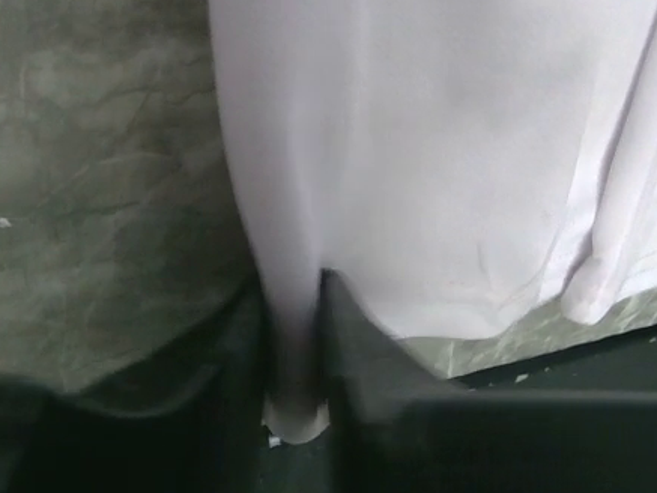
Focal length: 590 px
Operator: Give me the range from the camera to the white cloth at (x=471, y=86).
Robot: 14.4 centimetres
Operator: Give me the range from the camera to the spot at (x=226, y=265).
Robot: 14.5 centimetres
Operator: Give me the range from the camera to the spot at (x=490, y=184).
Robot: 16.5 centimetres
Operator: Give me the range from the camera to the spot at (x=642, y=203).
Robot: 19.3 centimetres
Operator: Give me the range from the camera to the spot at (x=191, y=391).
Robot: 7.3 centimetres
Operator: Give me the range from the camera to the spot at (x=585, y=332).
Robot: 24.1 centimetres
